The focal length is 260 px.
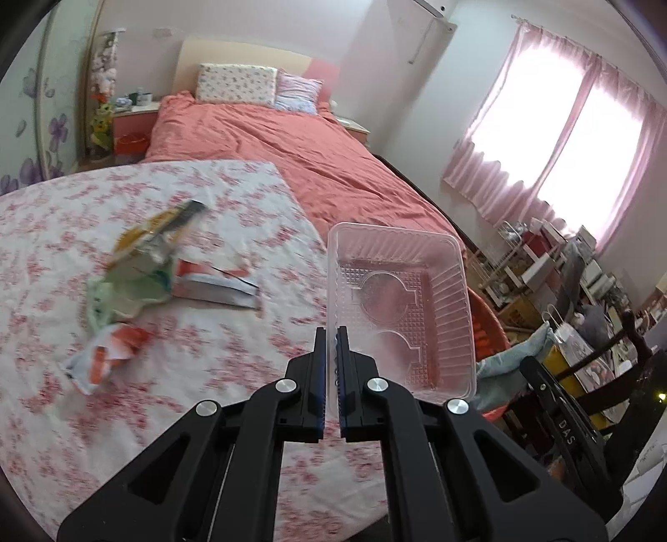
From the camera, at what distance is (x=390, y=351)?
147mm

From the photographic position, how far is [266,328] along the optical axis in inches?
9.44

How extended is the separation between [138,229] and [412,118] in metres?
3.356

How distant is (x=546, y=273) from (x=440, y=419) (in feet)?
6.510

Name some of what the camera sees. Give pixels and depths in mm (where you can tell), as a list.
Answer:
- clear plastic tray (399,308)
- bench (208,355): 199 mm

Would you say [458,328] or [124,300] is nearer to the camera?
[458,328]

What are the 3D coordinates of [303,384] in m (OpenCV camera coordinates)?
(-0.010, 0.038, 0.080)

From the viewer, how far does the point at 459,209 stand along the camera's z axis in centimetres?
245.6

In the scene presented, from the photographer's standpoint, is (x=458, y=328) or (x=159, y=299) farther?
(x=159, y=299)

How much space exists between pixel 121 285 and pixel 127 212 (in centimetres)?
15.4

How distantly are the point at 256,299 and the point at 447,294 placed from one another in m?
0.183

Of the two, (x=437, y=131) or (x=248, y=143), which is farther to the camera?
(x=437, y=131)

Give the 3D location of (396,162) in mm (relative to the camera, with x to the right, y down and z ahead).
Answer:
(828, -1415, 3040)

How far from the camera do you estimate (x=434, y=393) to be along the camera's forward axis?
0.136m

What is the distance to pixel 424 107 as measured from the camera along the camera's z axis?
252.5cm

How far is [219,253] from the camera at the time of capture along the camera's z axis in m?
0.281

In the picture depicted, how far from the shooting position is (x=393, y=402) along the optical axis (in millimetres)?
67

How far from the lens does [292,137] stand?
4.701 feet
